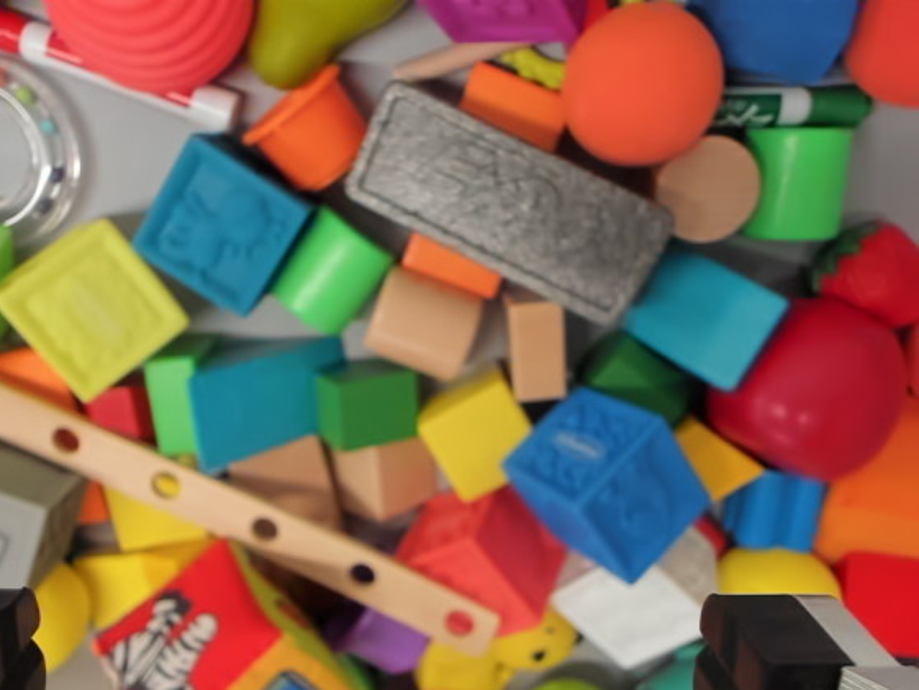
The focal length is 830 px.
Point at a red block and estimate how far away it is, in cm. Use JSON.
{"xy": [484, 548], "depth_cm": 37.3}
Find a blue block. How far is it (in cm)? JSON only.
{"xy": [600, 471], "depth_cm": 34.1}
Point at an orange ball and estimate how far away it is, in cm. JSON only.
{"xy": [644, 72], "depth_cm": 30.8}
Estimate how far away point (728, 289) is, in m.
0.36
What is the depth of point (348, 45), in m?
0.38
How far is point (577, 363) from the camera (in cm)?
41.6
